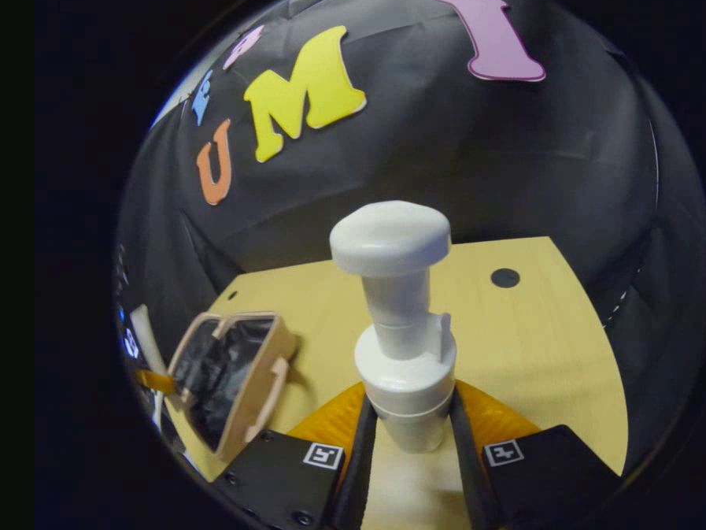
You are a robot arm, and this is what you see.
Depth reading at the point at column 620, row 339? Answer in cm.
49.7cm

Depth reading at the point at column 441, row 127? Answer in cm.
44.3cm

Depth reading at the point at column 414, row 371? Answer in cm.
9.0cm

